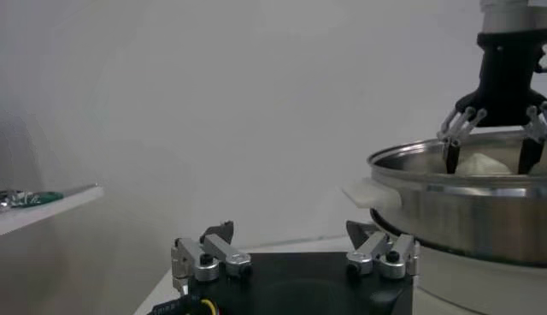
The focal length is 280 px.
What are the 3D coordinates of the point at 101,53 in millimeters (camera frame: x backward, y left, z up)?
(-642, 404, 246)

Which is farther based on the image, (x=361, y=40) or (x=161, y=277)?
(x=161, y=277)

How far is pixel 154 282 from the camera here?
72.1cm

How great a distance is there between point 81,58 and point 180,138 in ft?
0.963

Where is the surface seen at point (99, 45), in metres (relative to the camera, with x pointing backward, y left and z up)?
(-0.640, 0.407, 0.263)

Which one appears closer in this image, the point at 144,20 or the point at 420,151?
the point at 420,151

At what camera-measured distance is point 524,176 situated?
212 mm

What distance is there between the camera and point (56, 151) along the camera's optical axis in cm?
68.1

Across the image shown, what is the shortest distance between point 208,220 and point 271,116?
295 mm

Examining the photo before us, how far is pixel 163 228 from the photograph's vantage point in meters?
0.697

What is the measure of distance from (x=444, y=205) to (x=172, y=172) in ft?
1.917

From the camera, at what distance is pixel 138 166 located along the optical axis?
677 millimetres

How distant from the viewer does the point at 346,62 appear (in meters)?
0.618

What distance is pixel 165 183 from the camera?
0.679m

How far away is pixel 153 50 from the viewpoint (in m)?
0.635

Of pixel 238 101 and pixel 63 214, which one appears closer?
pixel 238 101

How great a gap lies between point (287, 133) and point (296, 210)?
18.3 centimetres
